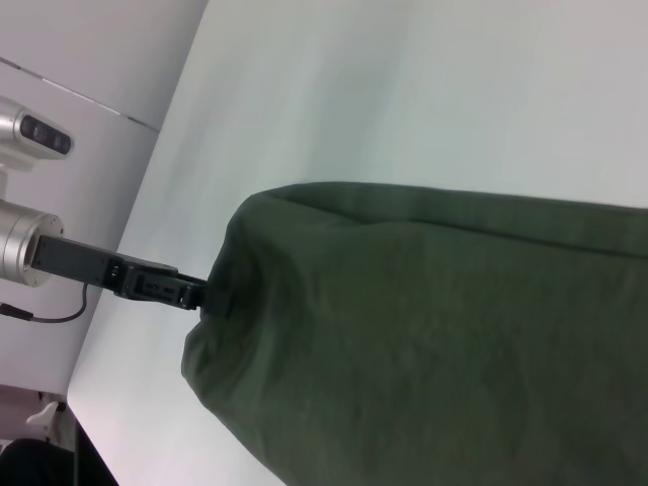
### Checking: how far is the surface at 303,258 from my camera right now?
~44.9 cm

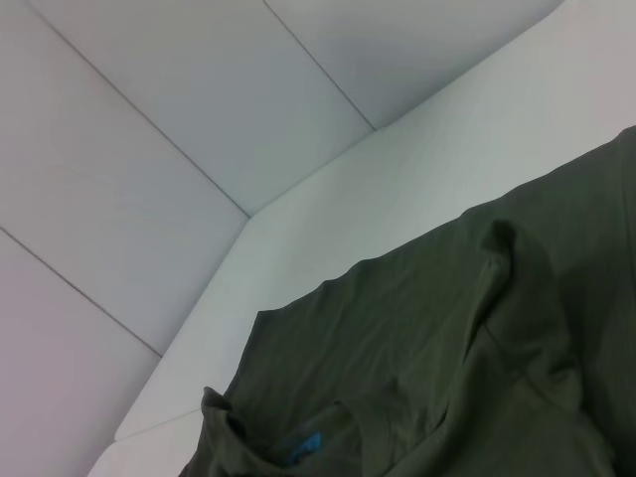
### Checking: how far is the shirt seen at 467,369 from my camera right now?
~38.0 cm

